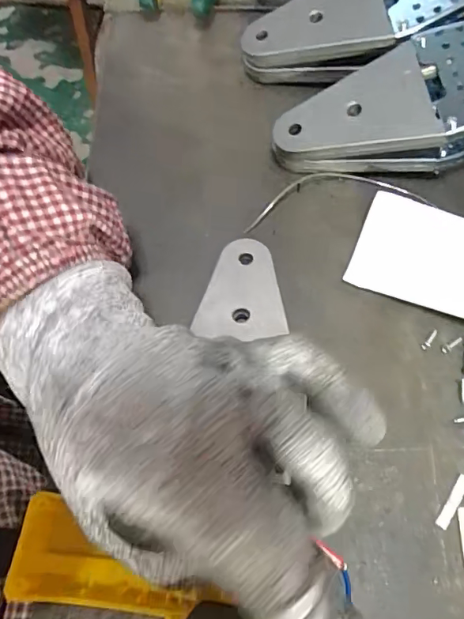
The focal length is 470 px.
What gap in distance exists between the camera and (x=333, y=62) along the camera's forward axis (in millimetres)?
304

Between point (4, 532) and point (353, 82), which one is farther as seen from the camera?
point (4, 532)

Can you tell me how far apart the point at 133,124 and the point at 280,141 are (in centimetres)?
10.2

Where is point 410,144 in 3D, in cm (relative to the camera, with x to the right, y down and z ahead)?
(10.4, -9.3, 25.9)

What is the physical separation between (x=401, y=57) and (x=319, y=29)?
0.059 m

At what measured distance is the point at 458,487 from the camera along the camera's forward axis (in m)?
0.225

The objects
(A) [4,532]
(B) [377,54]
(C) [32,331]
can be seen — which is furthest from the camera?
(A) [4,532]

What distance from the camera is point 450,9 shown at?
0.266m

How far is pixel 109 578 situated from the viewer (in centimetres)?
22.6

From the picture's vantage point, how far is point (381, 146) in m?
0.266

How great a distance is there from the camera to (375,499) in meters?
0.231

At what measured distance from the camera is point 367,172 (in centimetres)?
29.2

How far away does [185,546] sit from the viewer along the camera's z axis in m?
0.126

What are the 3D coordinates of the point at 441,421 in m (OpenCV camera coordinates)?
(0.117, 0.062, 0.241)

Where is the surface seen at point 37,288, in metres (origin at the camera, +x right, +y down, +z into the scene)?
(-0.075, -0.007, 0.205)

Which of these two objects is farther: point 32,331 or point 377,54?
point 377,54

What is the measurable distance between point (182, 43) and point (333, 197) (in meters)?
0.165

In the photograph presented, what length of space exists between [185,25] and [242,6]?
0.145ft

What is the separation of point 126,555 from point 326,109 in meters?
0.252

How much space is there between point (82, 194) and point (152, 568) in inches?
6.23

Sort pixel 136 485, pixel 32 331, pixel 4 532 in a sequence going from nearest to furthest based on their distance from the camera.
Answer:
pixel 136 485
pixel 32 331
pixel 4 532

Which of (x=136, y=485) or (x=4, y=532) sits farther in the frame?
(x=4, y=532)

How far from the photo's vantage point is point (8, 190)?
202 millimetres
